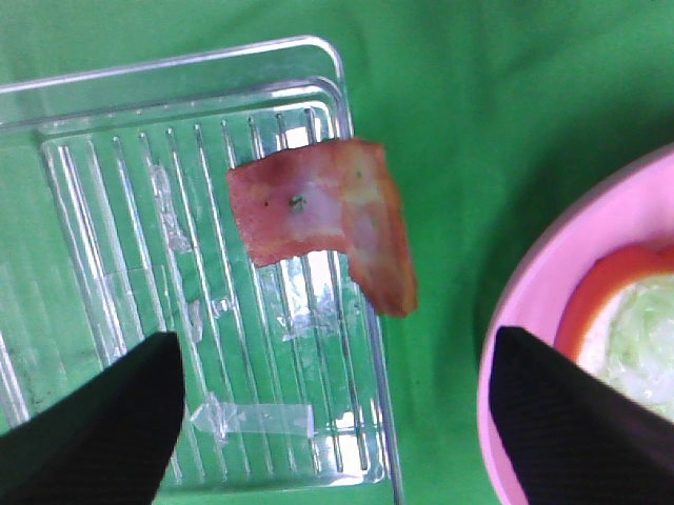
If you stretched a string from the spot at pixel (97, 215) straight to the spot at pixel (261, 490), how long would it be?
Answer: Approximately 14.8 cm
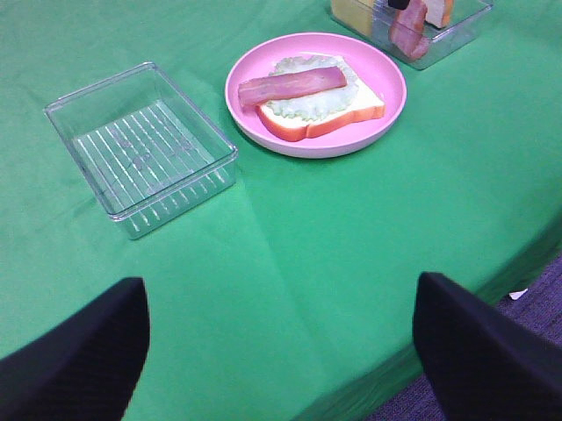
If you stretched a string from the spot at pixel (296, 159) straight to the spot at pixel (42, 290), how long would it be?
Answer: Approximately 27.8 cm
